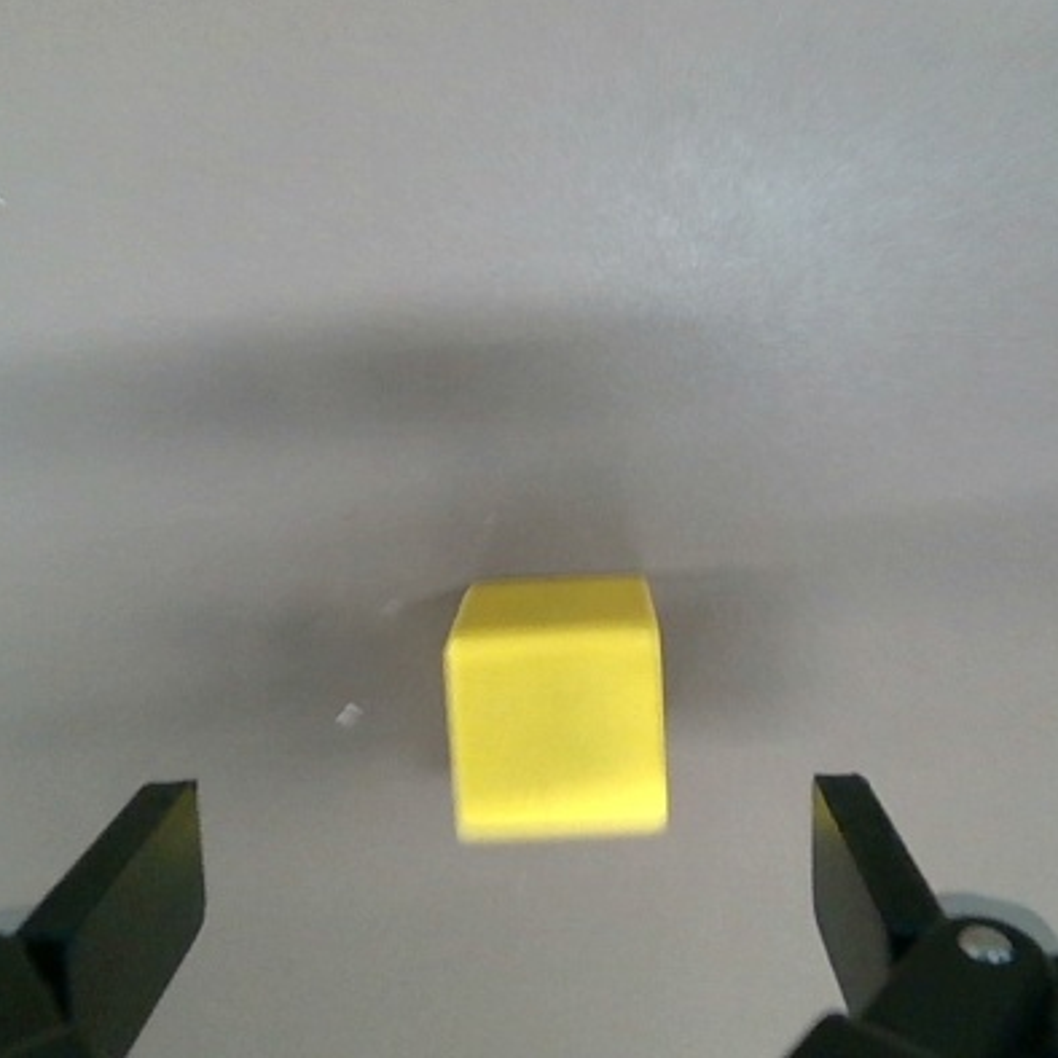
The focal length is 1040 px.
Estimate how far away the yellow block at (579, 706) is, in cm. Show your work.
Actual size ≈ 4.5 cm
Opposite edges: (450, 713), (662, 702)
Size in pixels = √((662 - 450)² + (713 - 702)²) = 212 px
Distance from the camera = focal length × actual size / size in pixels = 1040 × 4.5 / 212 = 22.1 cm
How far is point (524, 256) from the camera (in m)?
0.272
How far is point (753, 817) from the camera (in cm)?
28.9
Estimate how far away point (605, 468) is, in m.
0.278
